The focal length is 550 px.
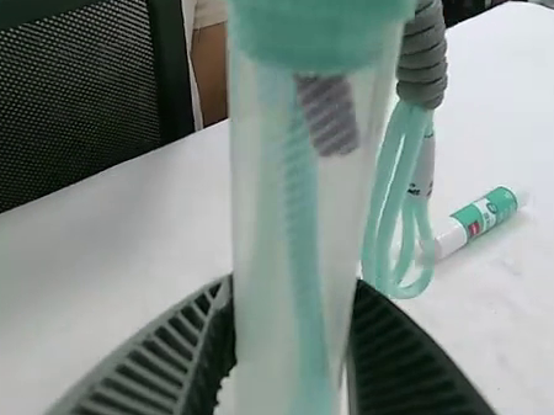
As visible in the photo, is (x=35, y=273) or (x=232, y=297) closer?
(x=232, y=297)

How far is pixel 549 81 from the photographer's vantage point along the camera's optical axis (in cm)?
48.1

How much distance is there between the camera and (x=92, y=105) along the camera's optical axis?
44.3 centimetres

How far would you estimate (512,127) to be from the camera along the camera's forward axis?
0.423m

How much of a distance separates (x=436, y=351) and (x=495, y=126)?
1.192 ft

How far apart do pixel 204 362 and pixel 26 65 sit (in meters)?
0.358

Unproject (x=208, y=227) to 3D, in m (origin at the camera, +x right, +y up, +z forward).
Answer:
(-0.045, -0.013, 0.366)

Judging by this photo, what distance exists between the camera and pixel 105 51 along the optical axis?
1.367 feet

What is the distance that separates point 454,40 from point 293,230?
54.9 centimetres

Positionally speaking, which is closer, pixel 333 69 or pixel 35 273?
pixel 333 69

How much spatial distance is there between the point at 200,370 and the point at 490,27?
599 millimetres

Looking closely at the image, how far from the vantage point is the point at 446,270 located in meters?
0.310

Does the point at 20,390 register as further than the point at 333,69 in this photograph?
Yes

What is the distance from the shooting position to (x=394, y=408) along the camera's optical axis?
93 mm

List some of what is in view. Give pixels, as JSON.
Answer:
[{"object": "teal loop strap", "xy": [399, 207]}, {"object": "clear pouch", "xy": [296, 195]}]

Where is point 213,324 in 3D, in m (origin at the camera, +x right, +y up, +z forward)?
(-0.012, -0.023, 0.109)

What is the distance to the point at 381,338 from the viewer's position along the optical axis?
0.355 ft

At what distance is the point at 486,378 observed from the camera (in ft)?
0.832
